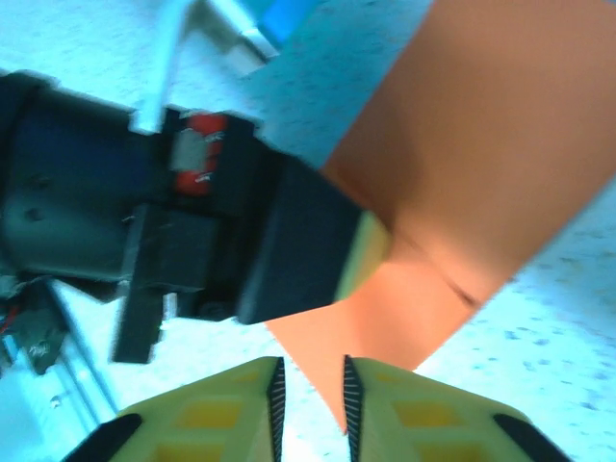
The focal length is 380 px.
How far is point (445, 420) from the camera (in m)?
0.07
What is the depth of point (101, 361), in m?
0.30
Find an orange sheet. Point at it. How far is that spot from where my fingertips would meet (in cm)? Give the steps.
Where the fingertips would meet: pixel (314, 374), depth ≈ 9.3 cm
Orange sheet: pixel (482, 143), depth ≈ 14.7 cm
Ahead = object depth − fingertip depth = 14.7 − 9.3 = 5.4 cm
Right of the fingertips ≈ 6.7 cm
Down from the fingertips ≈ -7.0 cm
Total distance = √(ahead² + right² + down²) = √(5.4² + 6.7² + (-7.0)²) = 11.1 cm
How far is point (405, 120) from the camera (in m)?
0.16
